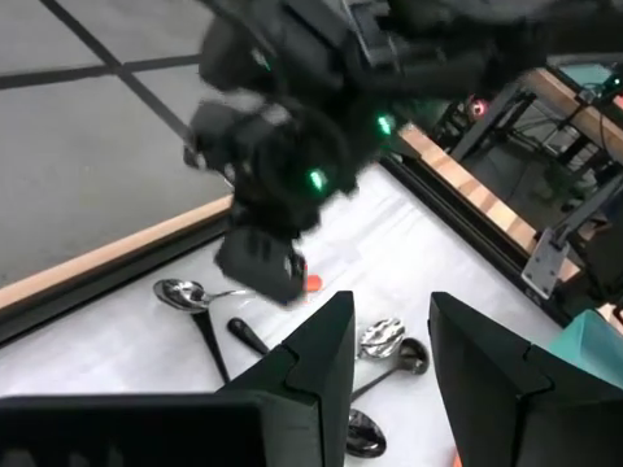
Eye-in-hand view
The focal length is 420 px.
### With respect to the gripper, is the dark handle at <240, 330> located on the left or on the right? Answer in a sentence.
To grasp the dark handle at <240, 330>, the jaws have to slide left.

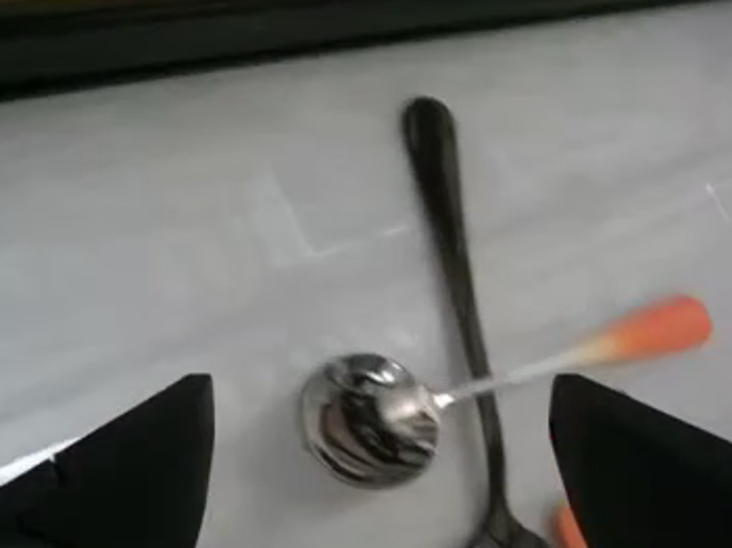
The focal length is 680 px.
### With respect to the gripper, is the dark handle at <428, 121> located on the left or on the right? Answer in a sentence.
To grasp the dark handle at <428, 121>, the jaws have to slide right.

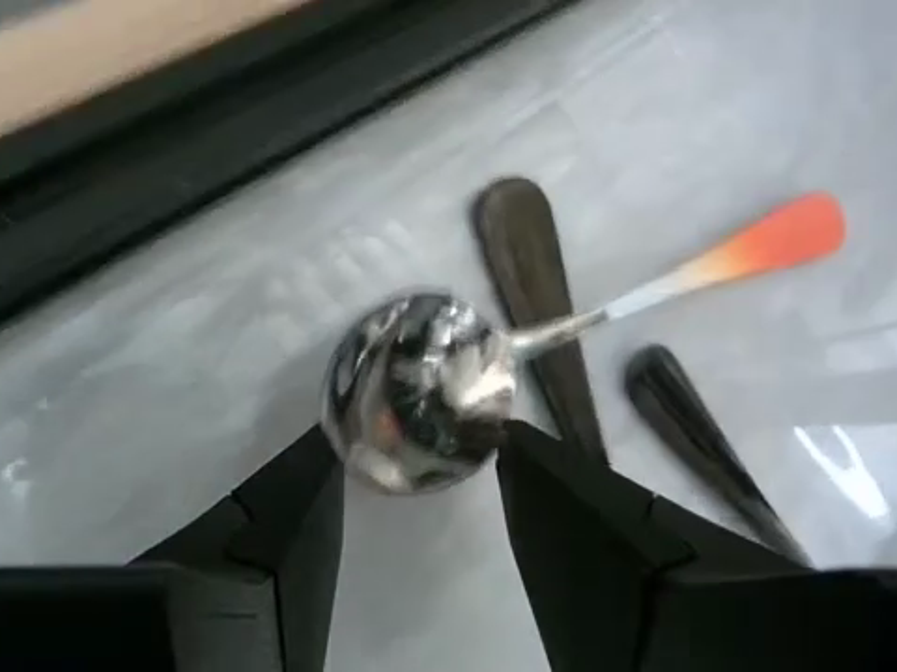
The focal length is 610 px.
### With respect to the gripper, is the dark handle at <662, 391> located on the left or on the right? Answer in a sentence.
To grasp the dark handle at <662, 391>, the jaws have to slide right.

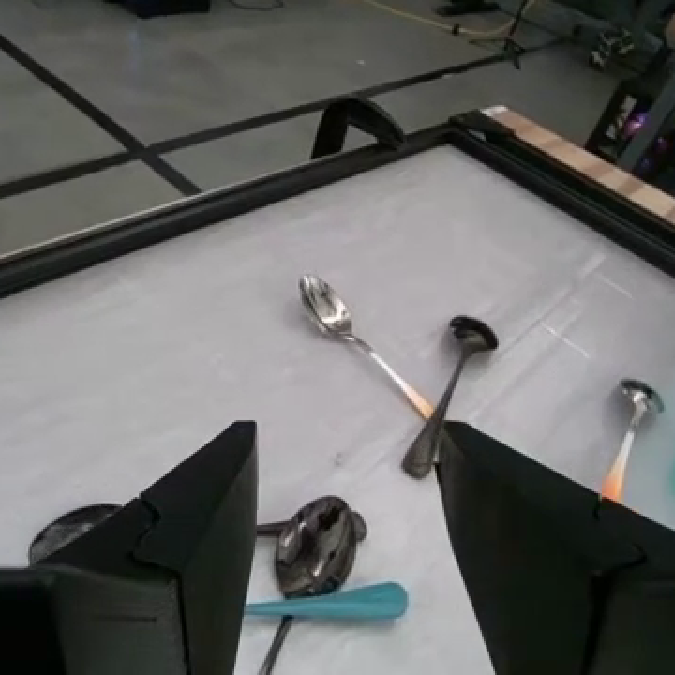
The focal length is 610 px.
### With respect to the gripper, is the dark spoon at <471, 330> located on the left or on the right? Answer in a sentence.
To grasp the dark spoon at <471, 330>, the jaws have to slide right.

